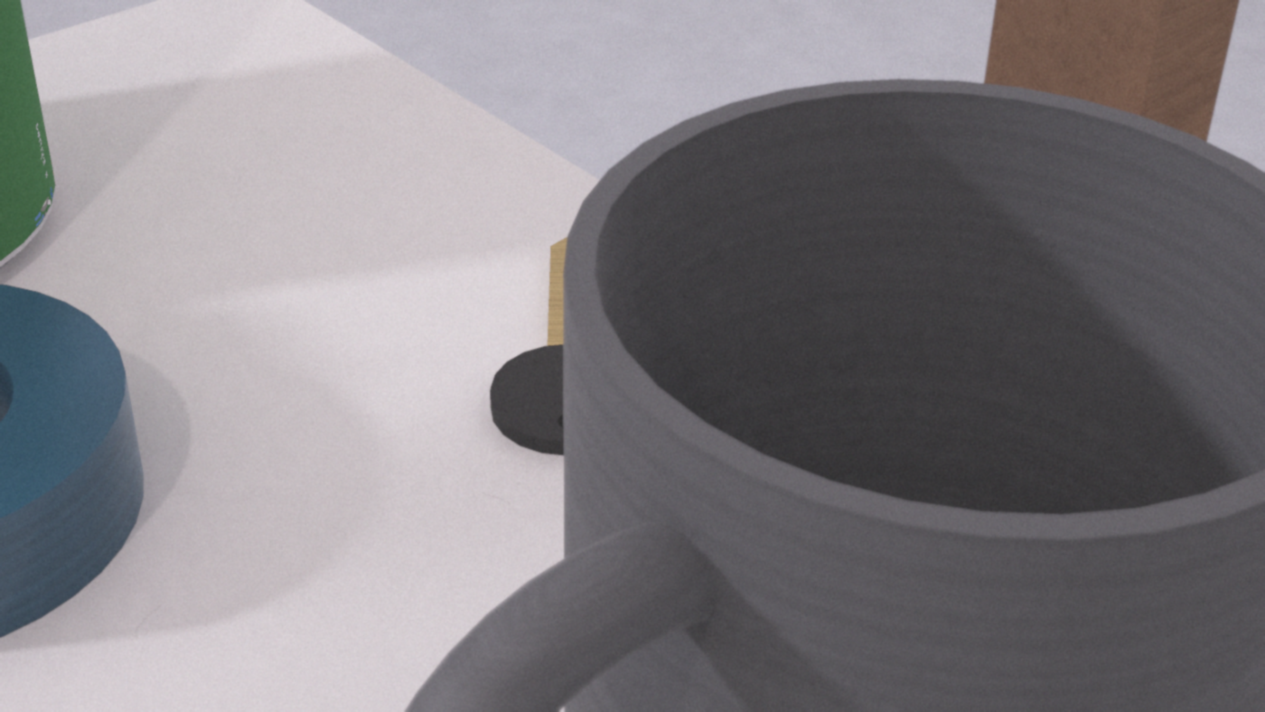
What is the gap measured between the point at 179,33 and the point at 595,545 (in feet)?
0.86

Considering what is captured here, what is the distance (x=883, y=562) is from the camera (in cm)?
14.9

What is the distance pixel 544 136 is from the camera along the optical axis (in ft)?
7.22

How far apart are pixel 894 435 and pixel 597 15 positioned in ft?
7.51

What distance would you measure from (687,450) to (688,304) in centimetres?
5.7

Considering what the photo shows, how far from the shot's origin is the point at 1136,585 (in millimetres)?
149

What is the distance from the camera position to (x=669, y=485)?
0.16 m

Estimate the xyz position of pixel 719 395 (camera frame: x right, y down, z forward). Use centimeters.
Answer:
(1.1, 0.5, 22.2)

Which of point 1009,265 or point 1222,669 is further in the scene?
point 1009,265

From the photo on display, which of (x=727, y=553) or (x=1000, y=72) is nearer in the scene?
(x=727, y=553)

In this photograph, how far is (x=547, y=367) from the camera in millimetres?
291

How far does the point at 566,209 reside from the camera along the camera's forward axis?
0.34 metres

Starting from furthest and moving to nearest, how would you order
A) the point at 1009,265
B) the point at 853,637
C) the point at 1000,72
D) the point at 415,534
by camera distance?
the point at 1000,72, the point at 415,534, the point at 1009,265, the point at 853,637

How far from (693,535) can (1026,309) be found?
76mm

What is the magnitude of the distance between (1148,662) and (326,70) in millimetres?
260

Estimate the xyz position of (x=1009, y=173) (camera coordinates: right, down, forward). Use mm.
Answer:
(43, -21, 210)

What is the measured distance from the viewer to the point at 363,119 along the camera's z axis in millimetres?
361

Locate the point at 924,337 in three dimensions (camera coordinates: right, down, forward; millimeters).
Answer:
(36, -2, 225)

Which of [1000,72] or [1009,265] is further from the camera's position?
[1000,72]

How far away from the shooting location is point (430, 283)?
0.32 meters

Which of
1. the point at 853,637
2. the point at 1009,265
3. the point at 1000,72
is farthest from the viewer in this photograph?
the point at 1000,72

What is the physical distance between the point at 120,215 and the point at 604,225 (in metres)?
0.17

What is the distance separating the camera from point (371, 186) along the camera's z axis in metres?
0.34
